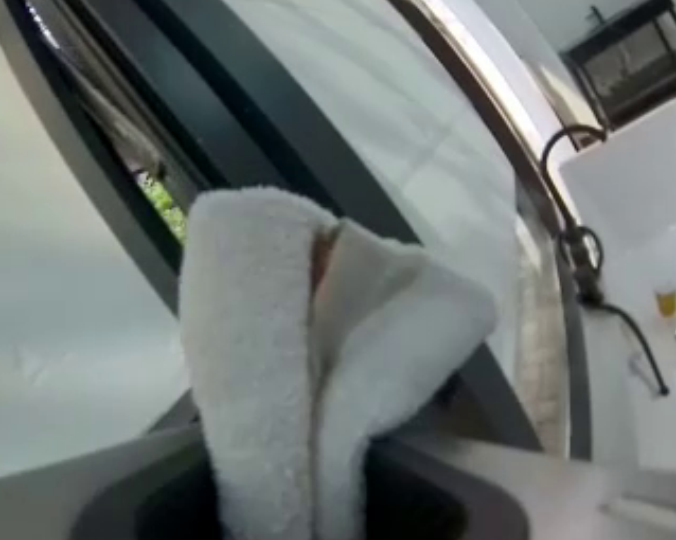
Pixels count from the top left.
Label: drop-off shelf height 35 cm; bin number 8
Order the cloth at column 297, row 422 and the point at column 401, row 295 by distance to the camera: which is closest?
The cloth at column 297, row 422
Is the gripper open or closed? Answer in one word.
Closed
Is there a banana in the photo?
No, there is no banana in the photo.
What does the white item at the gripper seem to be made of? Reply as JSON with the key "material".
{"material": "terry cloth"}
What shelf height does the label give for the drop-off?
The label gives a shelf height of 35 cm.
Distance from the point at column 11, row 342 to the cloth at column 297, row 422 in millimetres?
185 mm
